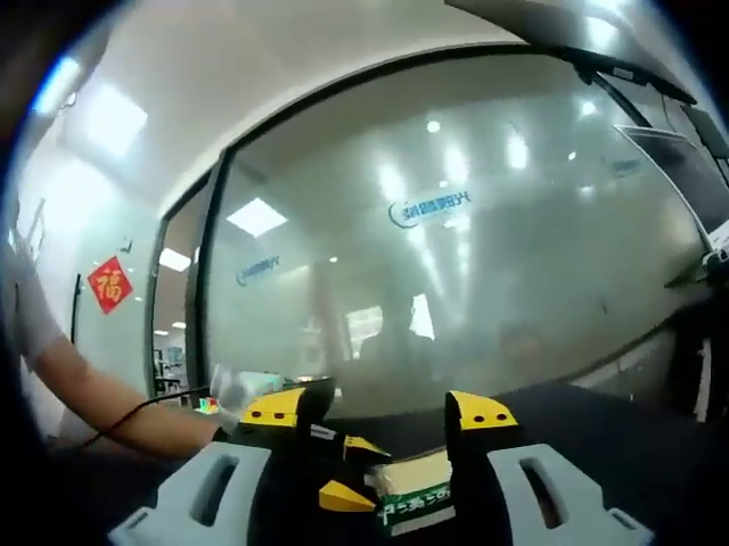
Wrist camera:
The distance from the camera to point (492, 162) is 626 mm.
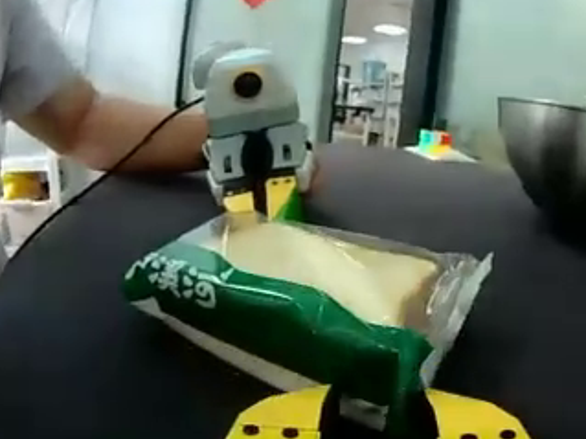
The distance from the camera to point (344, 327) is 117 mm.
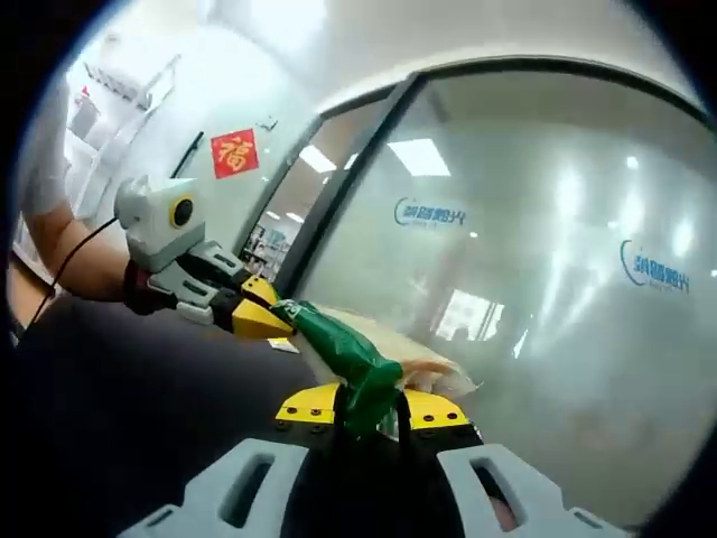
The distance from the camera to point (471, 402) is 397 mm.
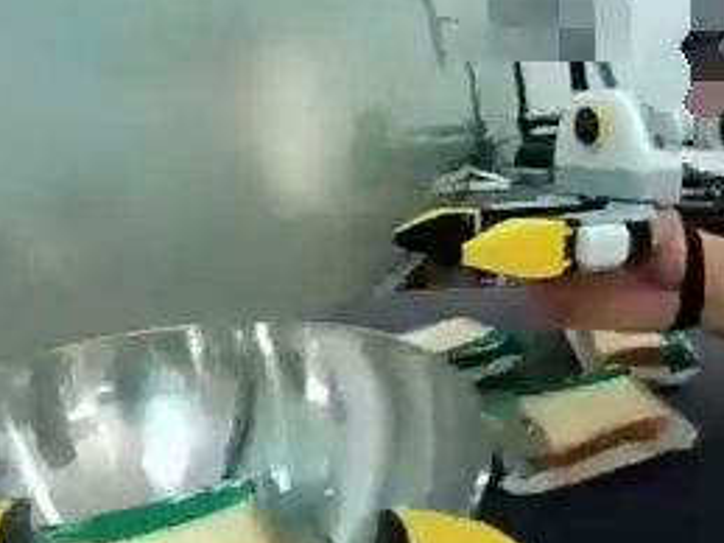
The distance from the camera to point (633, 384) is 418 mm.
